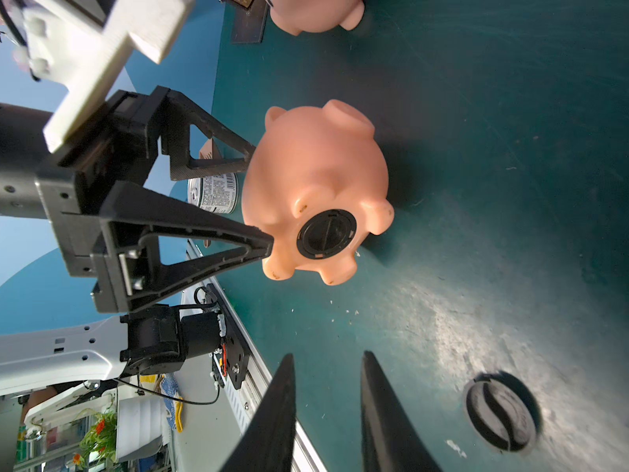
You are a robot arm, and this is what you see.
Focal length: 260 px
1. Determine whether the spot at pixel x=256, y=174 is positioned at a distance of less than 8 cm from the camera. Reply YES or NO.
NO
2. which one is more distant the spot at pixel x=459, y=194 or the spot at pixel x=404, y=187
spot at pixel x=404, y=187
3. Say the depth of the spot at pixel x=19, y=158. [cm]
13.3
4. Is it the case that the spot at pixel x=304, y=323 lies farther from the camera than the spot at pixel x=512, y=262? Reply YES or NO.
YES
